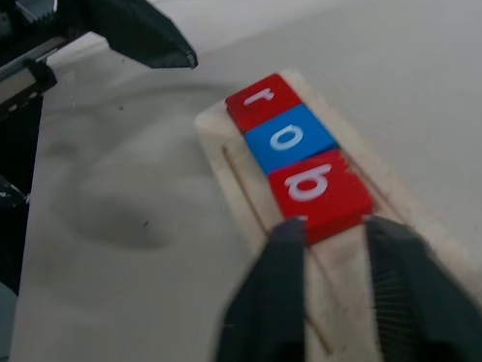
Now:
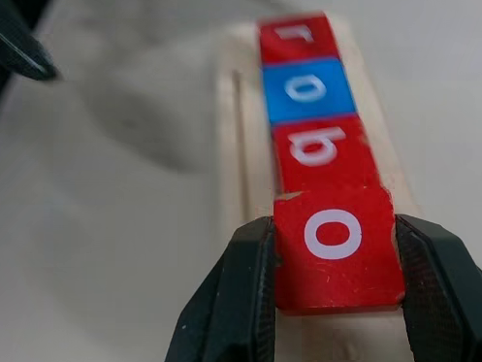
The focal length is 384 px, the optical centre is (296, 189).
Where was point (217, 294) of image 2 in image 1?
on the gripper
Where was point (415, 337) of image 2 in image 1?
on the gripper
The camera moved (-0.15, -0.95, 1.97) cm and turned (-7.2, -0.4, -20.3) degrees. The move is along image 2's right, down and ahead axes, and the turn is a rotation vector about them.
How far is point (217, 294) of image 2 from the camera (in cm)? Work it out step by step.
Match in image 1: it moves with the camera, so can't triangulate
Estimated depth ≈ 6.5 cm
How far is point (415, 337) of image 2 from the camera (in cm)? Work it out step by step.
Match in image 1: it moves with the camera, so can't triangulate
Estimated depth ≈ 8.1 cm
